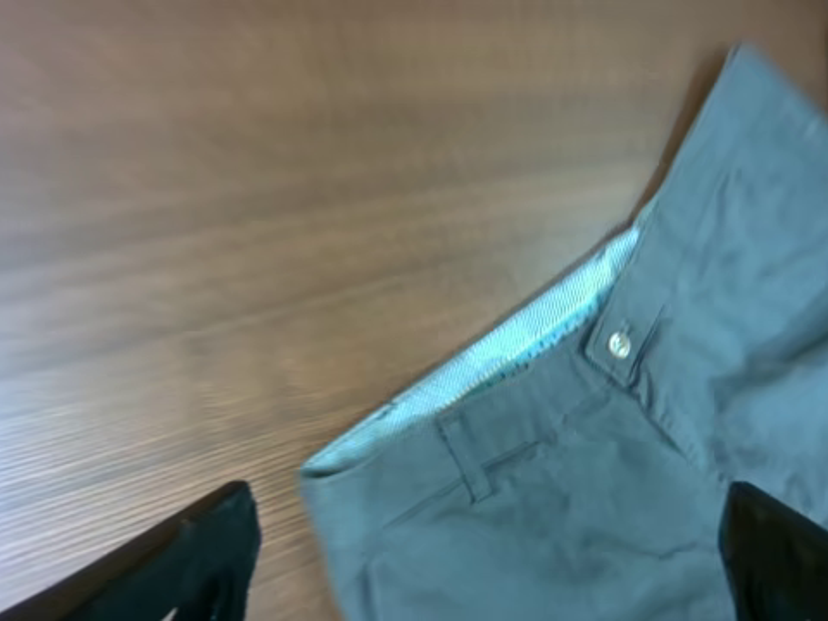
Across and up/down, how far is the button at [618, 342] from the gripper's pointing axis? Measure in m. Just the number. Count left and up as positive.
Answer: [-0.077, -0.097]
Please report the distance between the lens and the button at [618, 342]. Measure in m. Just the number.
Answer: 0.345
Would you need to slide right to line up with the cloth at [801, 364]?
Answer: yes
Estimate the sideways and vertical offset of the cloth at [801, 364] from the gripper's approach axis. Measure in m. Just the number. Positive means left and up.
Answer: [-0.213, -0.131]
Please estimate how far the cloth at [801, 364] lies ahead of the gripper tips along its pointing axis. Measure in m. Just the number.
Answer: 0.260
